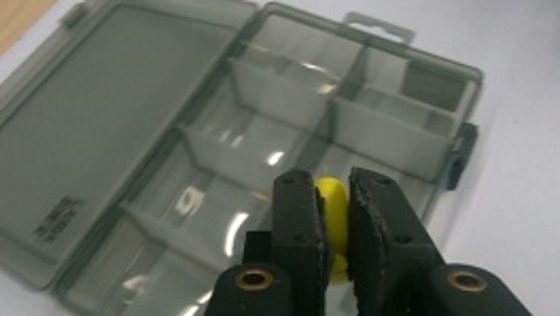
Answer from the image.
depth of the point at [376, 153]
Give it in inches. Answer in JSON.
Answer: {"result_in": 10.1}
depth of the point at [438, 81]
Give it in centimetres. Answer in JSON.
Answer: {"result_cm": 25.5}
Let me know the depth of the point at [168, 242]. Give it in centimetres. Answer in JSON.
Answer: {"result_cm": 23.4}
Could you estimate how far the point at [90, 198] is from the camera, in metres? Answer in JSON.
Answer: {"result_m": 0.243}
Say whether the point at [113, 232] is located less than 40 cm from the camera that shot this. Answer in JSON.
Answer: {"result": true}
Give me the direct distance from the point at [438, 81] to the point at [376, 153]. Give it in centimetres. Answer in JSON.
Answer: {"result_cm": 5.2}
